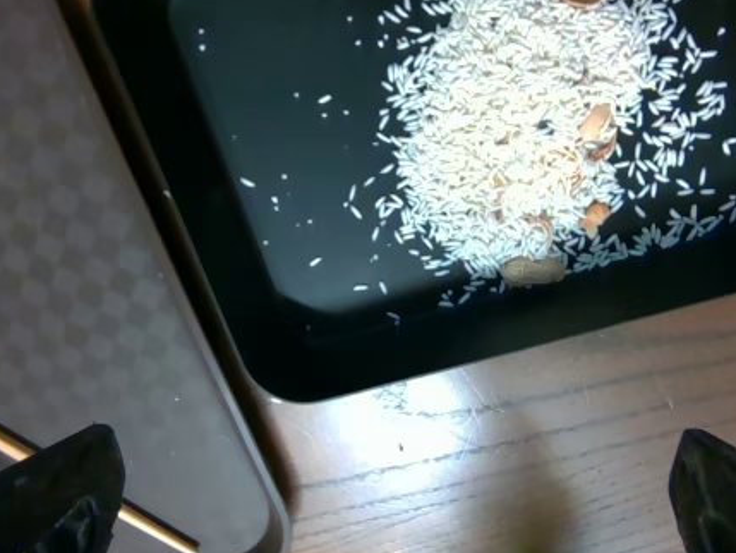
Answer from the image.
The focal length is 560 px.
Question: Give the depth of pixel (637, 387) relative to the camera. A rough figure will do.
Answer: Approximately 11 in.

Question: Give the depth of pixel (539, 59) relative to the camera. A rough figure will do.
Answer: Approximately 9 in.

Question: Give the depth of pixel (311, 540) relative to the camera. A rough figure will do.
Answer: Approximately 12 in.

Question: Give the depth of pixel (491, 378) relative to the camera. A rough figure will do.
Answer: Approximately 11 in.

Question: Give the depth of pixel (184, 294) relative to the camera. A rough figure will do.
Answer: Approximately 11 in.

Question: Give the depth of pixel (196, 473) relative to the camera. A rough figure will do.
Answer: Approximately 12 in.

